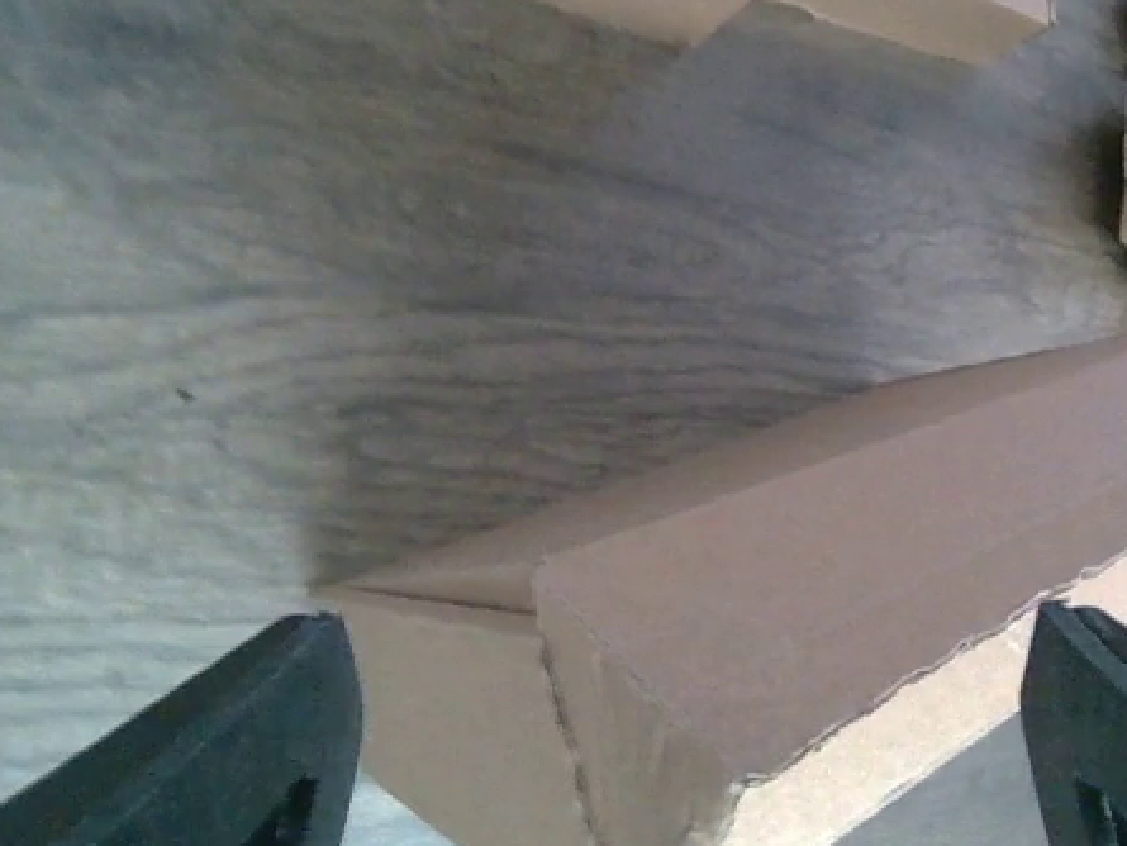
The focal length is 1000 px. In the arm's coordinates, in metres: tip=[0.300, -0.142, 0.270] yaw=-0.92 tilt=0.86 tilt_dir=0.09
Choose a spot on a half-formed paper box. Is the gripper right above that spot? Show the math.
Half-formed paper box: at (652, 690)
Where the gripper would land: (254, 605)
Gap right in the picture ≈ 0.020 m
Gap up in the picture ≈ -0.007 m
Picture right, in the arm's axes = (cos(yaw), sin(yaw)) = (cos(-0.92), sin(-0.92)) = (0.606, -0.796)
Picture up, in the arm's axes = (-sin(yaw), cos(yaw)) = (0.796, 0.606)
Move = gap right × picture right + gap up × picture up = 0.020 × (0.606, -0.796) + (-0.007) × (0.796, 0.606) = (0.007, -0.020) m
New position = tip + move = (0.300, -0.142) + (0.007, -0.020) = (0.307, -0.162) m
Distance to move = √(0.007² + (-0.020)²) = 0.021 m
Lined up (within 0.02 m)? 0.021 ≥ 0.02, so no
